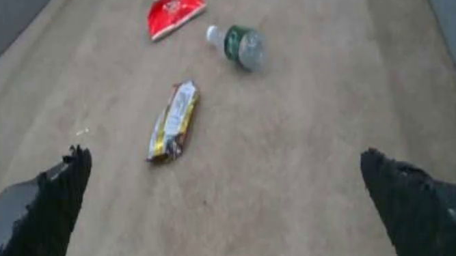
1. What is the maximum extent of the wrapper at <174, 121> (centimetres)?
16.0
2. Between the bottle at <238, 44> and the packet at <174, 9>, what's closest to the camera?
bottle
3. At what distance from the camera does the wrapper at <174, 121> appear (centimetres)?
63.5
